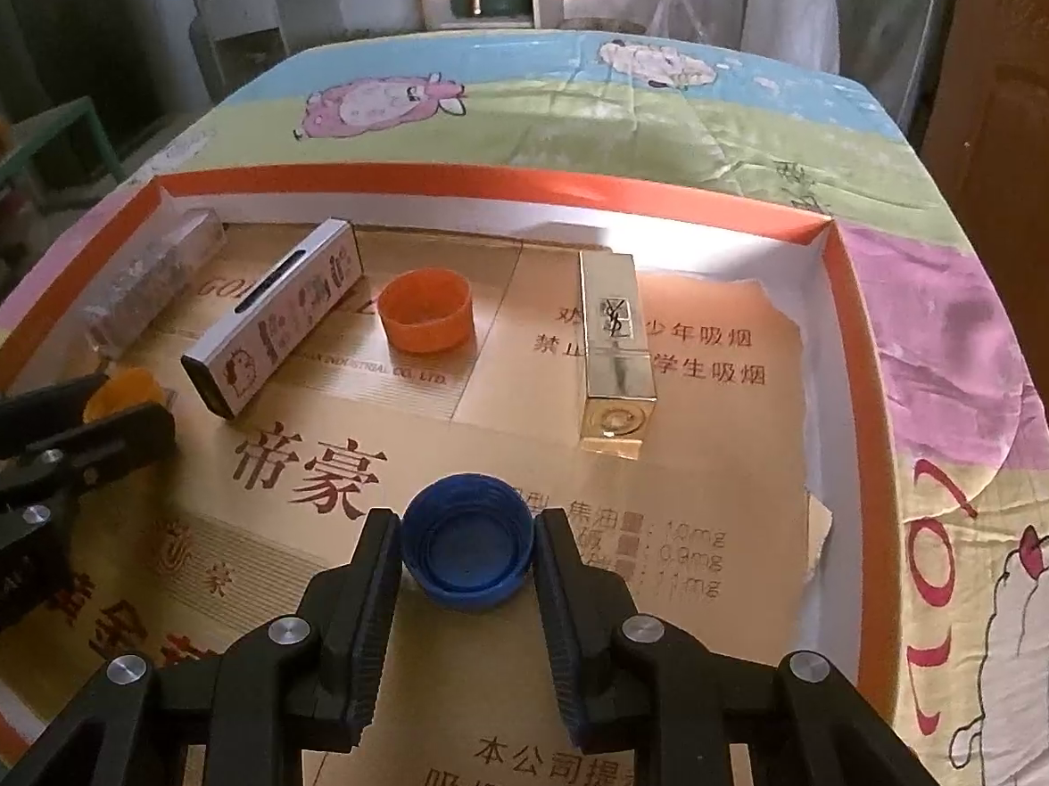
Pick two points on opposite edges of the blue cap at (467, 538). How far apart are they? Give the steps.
Actual size ≈ 3.1 cm
Edges: (467, 473), (467, 609)
Size in the image = 609 - 473 = 136 px
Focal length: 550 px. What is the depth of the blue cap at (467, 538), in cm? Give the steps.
Distance from the camera = focal length × actual size / size in the image = 550 × 3.1 / 136 = 12.5 cm
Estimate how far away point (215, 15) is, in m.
1.424
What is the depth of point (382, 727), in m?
0.106
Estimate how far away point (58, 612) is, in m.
0.127
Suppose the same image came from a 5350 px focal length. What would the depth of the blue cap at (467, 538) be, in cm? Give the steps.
Distance from the camera = focal length × actual size / size in the image = 5350 × 3.1 / 136 = 121.9 cm
